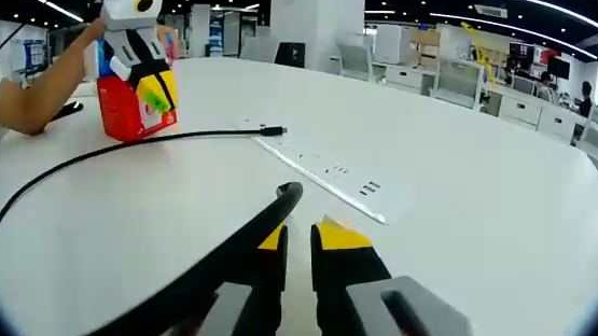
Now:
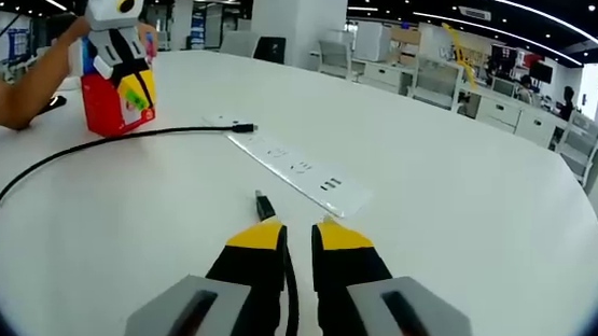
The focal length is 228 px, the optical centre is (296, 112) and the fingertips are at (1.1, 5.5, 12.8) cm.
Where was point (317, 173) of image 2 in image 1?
[354, 177]
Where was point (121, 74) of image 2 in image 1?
[139, 75]
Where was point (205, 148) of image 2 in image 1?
[231, 151]
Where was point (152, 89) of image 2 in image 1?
[173, 92]
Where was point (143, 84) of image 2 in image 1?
[164, 85]
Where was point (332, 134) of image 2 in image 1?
[363, 136]
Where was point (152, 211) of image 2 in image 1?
[173, 220]
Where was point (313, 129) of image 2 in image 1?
[343, 131]
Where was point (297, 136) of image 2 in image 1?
[328, 138]
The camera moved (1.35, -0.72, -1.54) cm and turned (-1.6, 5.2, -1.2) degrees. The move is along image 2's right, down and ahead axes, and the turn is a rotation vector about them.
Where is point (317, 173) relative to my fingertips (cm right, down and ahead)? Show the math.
In image 1: (354, 177)
Lens distortion: too large to triangulate
Depth by eye ≈ 25.1 cm
Right of the camera ≈ 2.3 cm
Down from the camera ≈ 7.0 cm
Offset = (right, down, depth) − fingertips = (2.3, 7.0, 25.1) − (1.1, 5.5, 12.8) = (1.2, 1.5, 12.3) cm
Between the fingers? no
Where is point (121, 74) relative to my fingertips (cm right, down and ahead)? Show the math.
In image 1: (139, 75)
Lens distortion: too large to triangulate
Depth by eye ≈ 20.9 cm
Right of the camera ≈ -20.8 cm
Down from the camera ≈ -4.5 cm
Offset = (right, down, depth) − fingertips = (-20.8, -4.5, 20.9) − (1.1, 5.5, 12.8) = (-21.9, -10.0, 8.1) cm
Between the fingers? no
